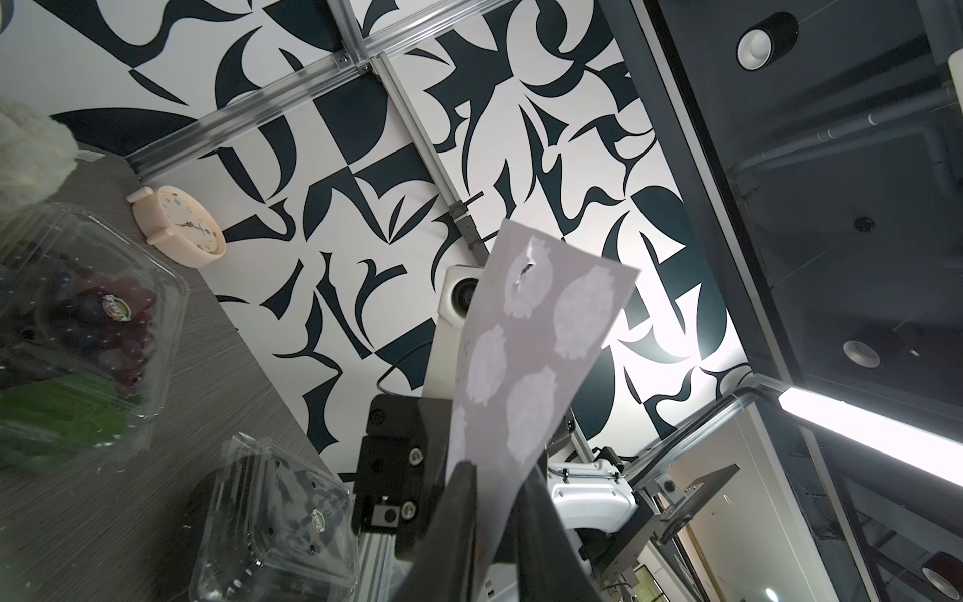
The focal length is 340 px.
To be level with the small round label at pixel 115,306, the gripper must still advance 202 mm.
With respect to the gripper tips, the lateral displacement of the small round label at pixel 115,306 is 338 mm to the left.
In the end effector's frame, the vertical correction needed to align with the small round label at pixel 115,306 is 61 mm down.
